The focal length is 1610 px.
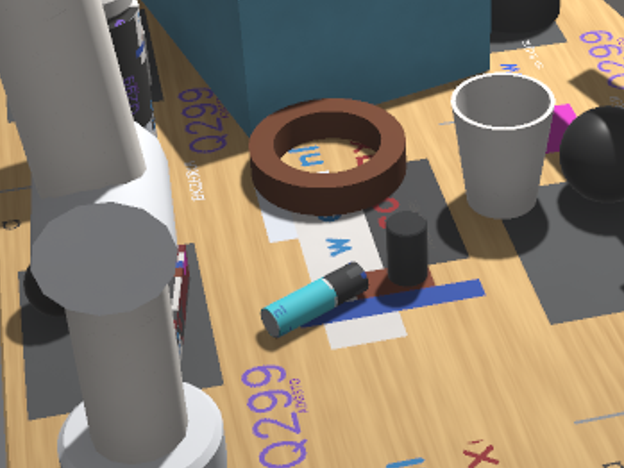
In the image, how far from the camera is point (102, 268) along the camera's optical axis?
787 millimetres

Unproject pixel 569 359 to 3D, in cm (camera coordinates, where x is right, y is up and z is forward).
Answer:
(15.7, -7.7, 97.7)

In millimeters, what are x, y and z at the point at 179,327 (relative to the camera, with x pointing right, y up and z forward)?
(-80, -57, 999)

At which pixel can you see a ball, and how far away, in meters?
(607,154), 1.053 meters

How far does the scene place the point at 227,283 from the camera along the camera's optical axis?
1056 mm

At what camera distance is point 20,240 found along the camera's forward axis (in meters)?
1.106

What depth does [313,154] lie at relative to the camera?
1.164 metres

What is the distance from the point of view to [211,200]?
1.127 metres

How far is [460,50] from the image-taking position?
121.6 cm

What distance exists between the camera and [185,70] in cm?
126.4

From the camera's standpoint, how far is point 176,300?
3.276 feet
